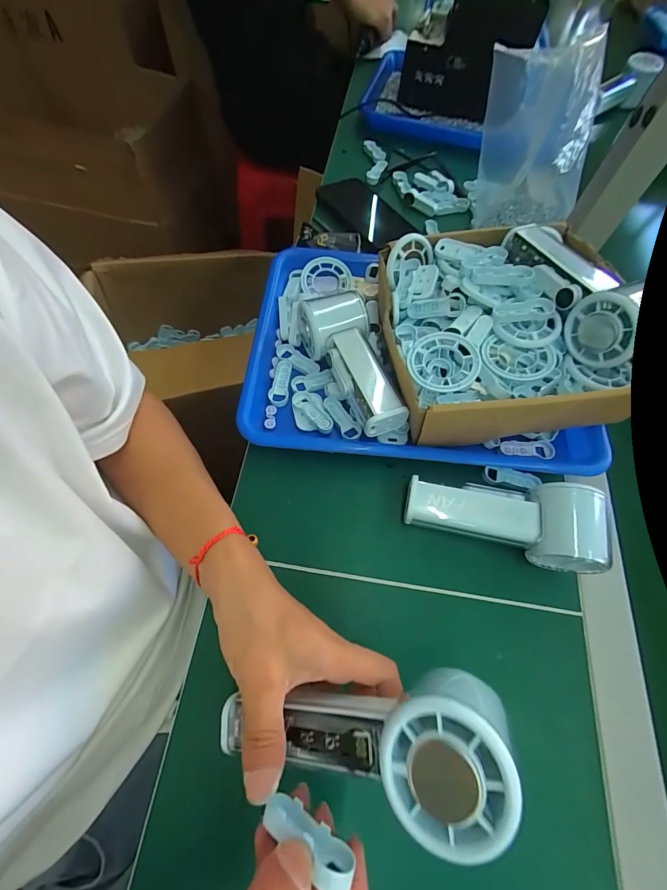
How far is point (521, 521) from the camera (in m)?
0.266
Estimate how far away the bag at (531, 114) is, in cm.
40.9
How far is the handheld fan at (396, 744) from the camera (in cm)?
18.9
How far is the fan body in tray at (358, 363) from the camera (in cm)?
34.8
